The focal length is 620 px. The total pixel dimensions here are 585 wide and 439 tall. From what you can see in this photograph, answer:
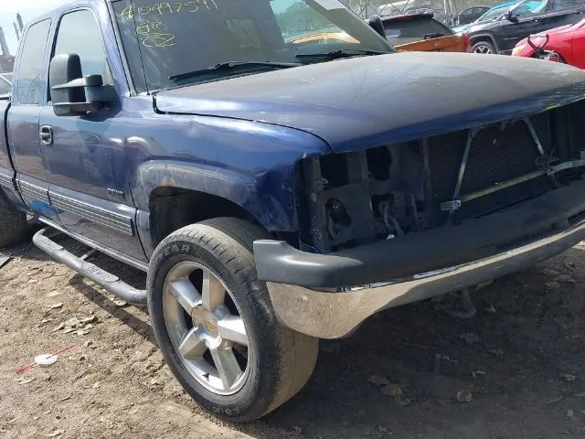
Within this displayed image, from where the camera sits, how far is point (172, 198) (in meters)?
2.95

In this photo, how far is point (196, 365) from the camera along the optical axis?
2.85m

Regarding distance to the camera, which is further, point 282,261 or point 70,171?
point 70,171

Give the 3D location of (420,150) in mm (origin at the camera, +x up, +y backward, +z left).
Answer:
(263, -2359, -484)

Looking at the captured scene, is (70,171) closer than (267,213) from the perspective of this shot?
No

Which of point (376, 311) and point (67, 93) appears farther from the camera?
point (67, 93)

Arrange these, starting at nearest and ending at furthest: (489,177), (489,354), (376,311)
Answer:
(376,311)
(489,177)
(489,354)

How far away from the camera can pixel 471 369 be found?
2907 millimetres

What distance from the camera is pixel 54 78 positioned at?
322cm

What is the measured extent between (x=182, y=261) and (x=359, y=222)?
82cm

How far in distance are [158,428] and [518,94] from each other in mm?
2073

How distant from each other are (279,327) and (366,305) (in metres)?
0.39

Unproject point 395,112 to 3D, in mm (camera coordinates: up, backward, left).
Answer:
(378, -2196, -365)

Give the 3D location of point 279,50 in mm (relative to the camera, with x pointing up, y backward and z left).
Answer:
(916, -3336, 72)

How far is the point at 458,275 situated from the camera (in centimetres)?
218

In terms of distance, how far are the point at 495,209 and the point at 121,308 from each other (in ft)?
8.59

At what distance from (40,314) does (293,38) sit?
2.51m

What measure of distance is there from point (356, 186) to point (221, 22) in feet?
5.07

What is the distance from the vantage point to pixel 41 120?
3.81m

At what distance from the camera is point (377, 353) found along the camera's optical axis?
3127 millimetres

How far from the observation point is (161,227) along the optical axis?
2.95 m

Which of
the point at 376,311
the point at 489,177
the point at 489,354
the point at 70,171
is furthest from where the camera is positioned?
the point at 70,171

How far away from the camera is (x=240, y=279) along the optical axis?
2.35 meters
